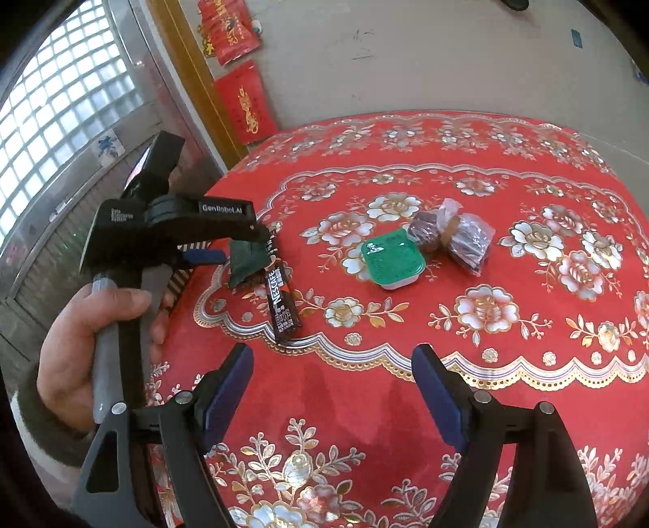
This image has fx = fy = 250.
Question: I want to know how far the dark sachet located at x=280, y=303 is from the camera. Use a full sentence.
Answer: In camera coordinates, the dark sachet located at x=280, y=303 has a depth of 202 millimeters.

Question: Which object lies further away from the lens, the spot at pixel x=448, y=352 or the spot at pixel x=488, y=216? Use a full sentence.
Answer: Of the spot at pixel x=448, y=352 and the spot at pixel x=488, y=216, the one sitting further away is the spot at pixel x=488, y=216.

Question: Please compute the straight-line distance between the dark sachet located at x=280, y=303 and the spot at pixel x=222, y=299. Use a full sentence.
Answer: Measured in 3D, the distance from the dark sachet located at x=280, y=303 to the spot at pixel x=222, y=299 is 83 millimeters.

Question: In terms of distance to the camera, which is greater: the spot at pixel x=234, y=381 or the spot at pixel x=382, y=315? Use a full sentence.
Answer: Ranking the spot at pixel x=234, y=381 and the spot at pixel x=382, y=315 by depth, the farther comes out as the spot at pixel x=382, y=315.

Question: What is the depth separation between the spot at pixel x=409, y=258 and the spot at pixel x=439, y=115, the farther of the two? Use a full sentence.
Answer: Subtracting the depth of the spot at pixel x=409, y=258 from that of the spot at pixel x=439, y=115 gives 237 millimeters.

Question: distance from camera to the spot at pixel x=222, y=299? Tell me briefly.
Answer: The spot at pixel x=222, y=299 sits 243 millimeters from the camera.

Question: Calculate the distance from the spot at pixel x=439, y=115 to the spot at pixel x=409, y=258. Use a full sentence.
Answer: The spot at pixel x=439, y=115 and the spot at pixel x=409, y=258 sit about 452 millimeters from each other.

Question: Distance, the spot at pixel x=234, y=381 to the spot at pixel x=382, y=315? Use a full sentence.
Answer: The Euclidean distance from the spot at pixel x=234, y=381 to the spot at pixel x=382, y=315 measures 122 millimeters.

